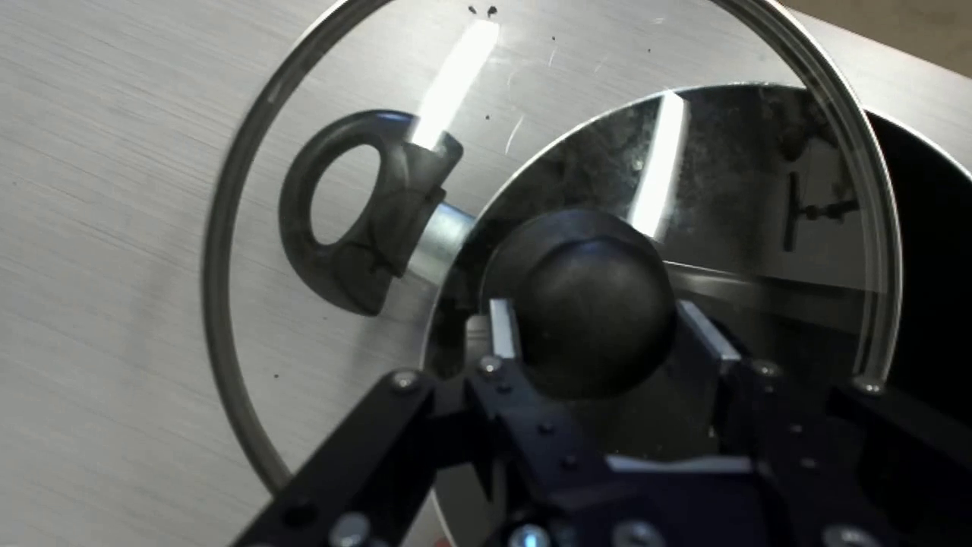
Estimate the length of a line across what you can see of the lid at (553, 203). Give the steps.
True span: about 25.1 cm
Edge pixels: (203, 263), (877, 148)
Span in pixels = sqrt((877 - 203)^2 + (263 - 148)^2) = 684 px
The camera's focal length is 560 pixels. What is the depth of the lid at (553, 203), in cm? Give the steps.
Distance from the camera = focal length * true span / span in pixels = 560 * 25.1 / 684 = 20.5 cm
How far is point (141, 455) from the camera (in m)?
0.34
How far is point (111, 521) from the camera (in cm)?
33.6
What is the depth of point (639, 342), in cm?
15.7
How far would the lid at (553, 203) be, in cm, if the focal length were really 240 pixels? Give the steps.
Distance from the camera = focal length * true span / span in pixels = 240 * 25.1 / 684 = 8.8 cm
